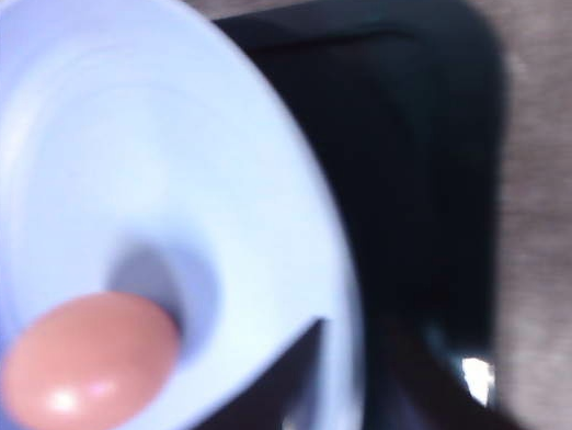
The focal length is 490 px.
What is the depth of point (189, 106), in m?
0.145
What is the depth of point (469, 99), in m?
0.114
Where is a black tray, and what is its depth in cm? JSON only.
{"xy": [431, 147], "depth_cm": 12.1}
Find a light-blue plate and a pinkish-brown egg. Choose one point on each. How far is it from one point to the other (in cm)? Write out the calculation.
Light-blue plate: at (157, 113), depth ≈ 15.3 cm
Pinkish-brown egg: at (86, 361), depth ≈ 14.6 cm
Gap in the image plane ≈ 7.6 cm
Depth gap = 15.3 − 14.6 = 0.7 cm
Total distance = √(gap in the image plane² + depth gap²) = √(7.6² + 0.7²) = 7.6 cm
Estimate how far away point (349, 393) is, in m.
0.110
